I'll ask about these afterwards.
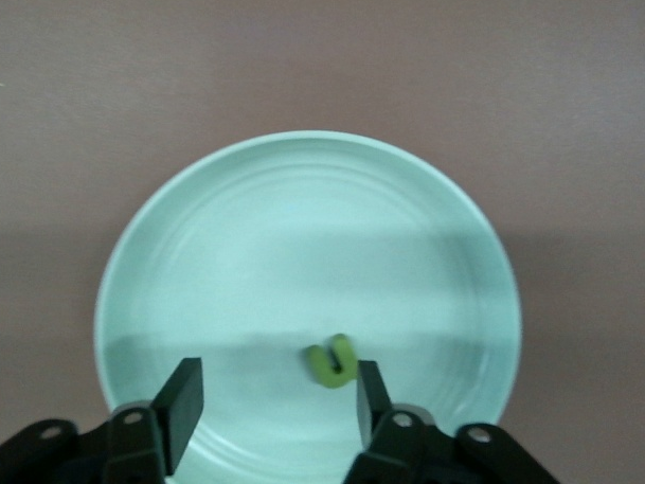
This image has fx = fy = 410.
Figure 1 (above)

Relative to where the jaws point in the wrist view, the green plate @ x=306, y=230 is 5.6 cm up.
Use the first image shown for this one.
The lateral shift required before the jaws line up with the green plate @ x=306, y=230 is 1.0 cm to the right.
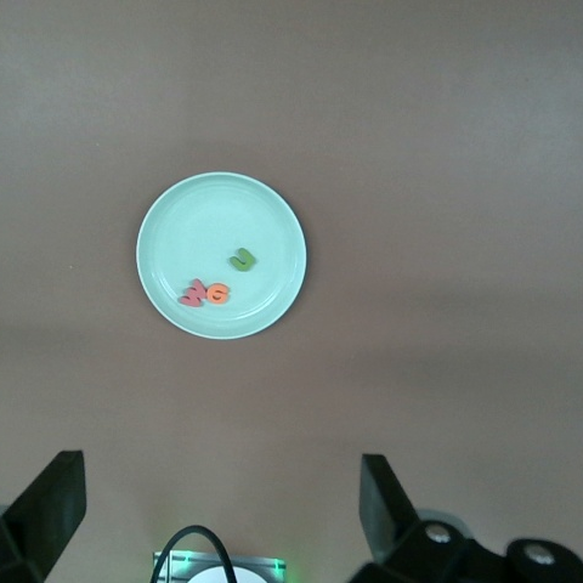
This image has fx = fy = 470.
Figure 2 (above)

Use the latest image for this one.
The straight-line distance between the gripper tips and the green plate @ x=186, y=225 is 42.4 cm.
